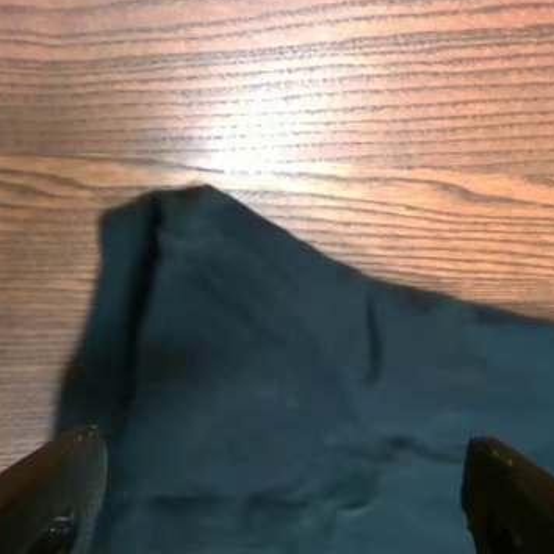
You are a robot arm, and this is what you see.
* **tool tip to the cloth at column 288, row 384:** 18 cm
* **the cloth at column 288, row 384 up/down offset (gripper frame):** down 10 cm
